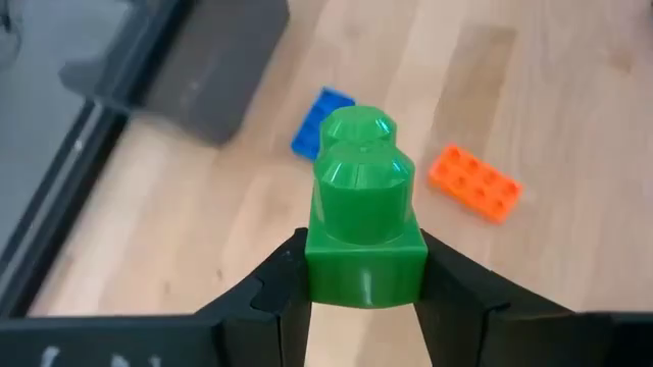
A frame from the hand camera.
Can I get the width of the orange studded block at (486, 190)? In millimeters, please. I'd put it at 33mm.
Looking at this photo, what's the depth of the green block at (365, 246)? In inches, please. 3.4in from the camera.
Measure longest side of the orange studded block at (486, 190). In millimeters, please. 64mm end to end.
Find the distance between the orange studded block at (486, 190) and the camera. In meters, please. 0.245m.
